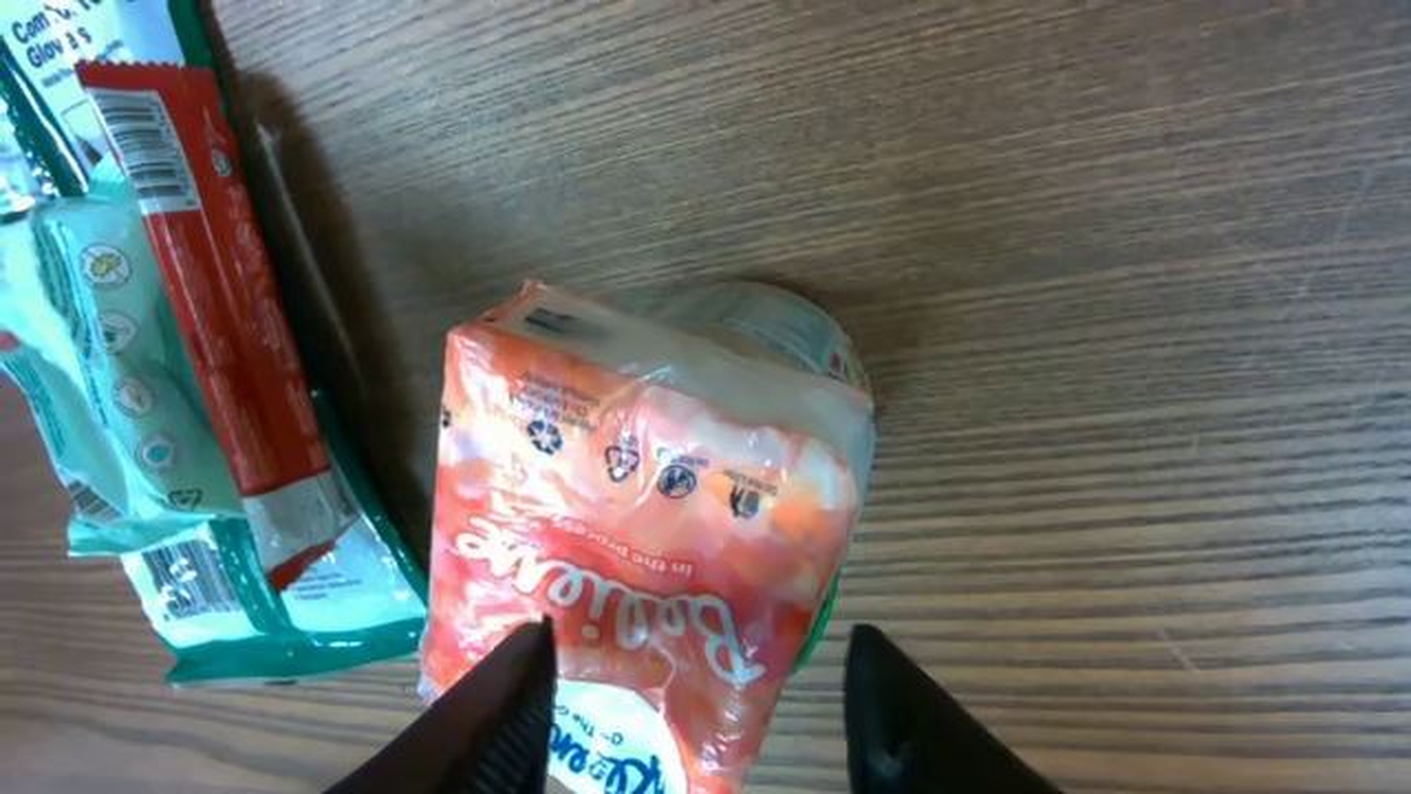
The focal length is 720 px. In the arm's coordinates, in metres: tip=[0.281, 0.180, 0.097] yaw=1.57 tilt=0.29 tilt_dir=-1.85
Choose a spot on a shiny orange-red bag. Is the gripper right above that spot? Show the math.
Shiny orange-red bag: pixel (640, 530)
Going straight down, the gripper lands at: (697, 658)
Offset right in the image ≈ -0.005 m
Offset up in the image ≈ 0.021 m
Image right, in the arm's axes = (cos(yaw), sin(yaw)) = (cos(1.57), sin(1.57)) = (0.001, 1.000)
Image up, in the arm's axes = (-sin(yaw), cos(yaw)) = (-1.000, 0.001)
Move = offset right · image right + offset up · image up = -0.005 · (0.001, 1.000) + 0.021 · (-1.000, 0.001) = (-0.021, -0.005) m
New position = tip + move = (0.281, 0.180) + (-0.021, -0.005) = (0.260, 0.175) m
Distance to move = √((-0.021)² + (-0.005)²) = 0.022 m
Lined up (within 0.02 m)? 0.022 ≥ 0.02, so no
